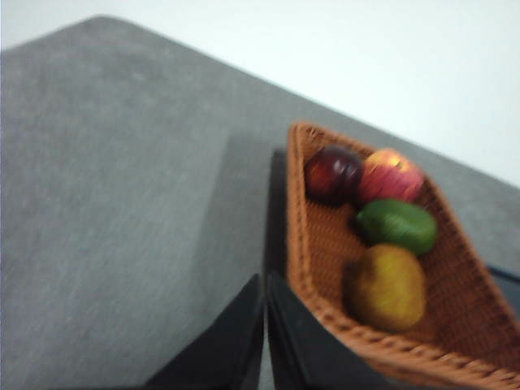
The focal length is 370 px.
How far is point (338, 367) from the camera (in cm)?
7.1
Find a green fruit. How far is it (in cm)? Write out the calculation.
Position in the image: (392, 221)
Opposite edges: (357, 214), (435, 234)
Size in pixels = √((435 - 357)² + (234 - 214)²) = 81 px
Real size ≈ 7.7 cm
Distance = focal length × real size / size in pixels = 370 × 7.7 / 81 = 35.2 cm
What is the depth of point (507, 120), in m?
0.757
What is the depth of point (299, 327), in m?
0.087
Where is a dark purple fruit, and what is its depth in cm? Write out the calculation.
Position in the image: (335, 170)
Opposite edges: (323, 201), (341, 146)
Size in pixels = √((341 - 323)² + (201 - 146)²) = 58 px
Real size ≈ 6.3 cm
Distance = focal length × real size / size in pixels = 370 × 6.3 / 58 = 40.2 cm
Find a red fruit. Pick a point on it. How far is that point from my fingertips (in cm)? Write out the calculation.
Where the fingertips would meet: at (269, 284), depth ≈ 12.3 cm
Red fruit: at (391, 176), depth ≈ 39.3 cm
Ahead = object depth - fingertip depth = 39.3 - 12.3 = 27.0 cm
Right of the fingertips ≈ 13.2 cm
Down from the fingertips ≈ -5.0 cm
Distance = √(ahead² + right² + down²) = √(27.0² + 13.2² + (-5.0)²) = 30.5 cm
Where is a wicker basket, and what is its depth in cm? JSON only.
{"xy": [465, 343], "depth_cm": 30.2}
